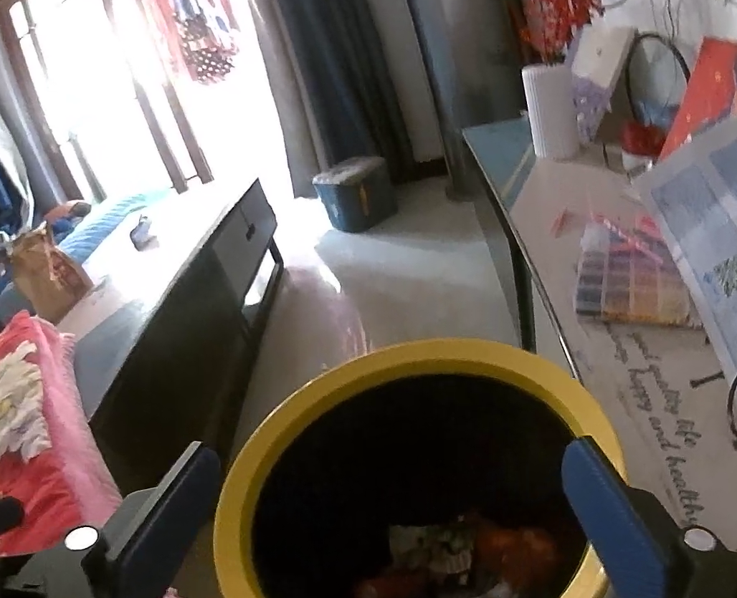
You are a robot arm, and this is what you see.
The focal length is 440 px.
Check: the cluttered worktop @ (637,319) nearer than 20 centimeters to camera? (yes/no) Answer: No
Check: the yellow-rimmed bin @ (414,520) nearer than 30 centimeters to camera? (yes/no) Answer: No
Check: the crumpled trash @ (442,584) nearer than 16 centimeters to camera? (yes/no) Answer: No
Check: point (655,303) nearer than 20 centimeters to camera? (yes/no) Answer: No
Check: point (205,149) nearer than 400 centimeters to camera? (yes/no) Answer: Yes
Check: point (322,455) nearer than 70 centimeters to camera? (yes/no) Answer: Yes
